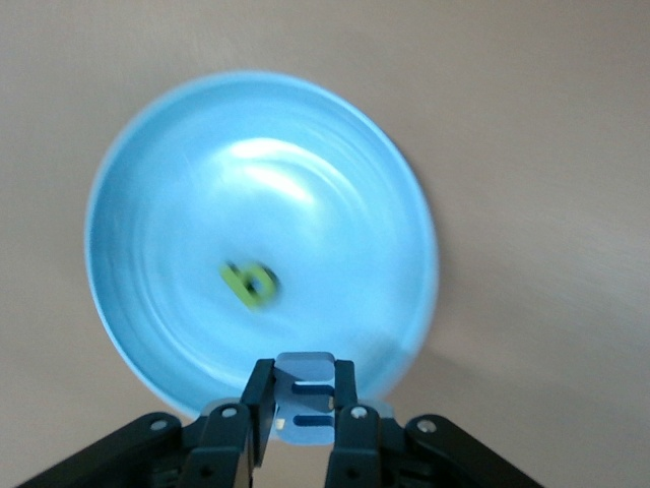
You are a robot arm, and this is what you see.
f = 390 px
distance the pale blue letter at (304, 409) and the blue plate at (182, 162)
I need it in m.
0.155 m.

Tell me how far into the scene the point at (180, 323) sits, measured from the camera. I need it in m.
0.243 m.

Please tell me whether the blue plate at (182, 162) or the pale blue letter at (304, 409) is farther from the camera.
The blue plate.

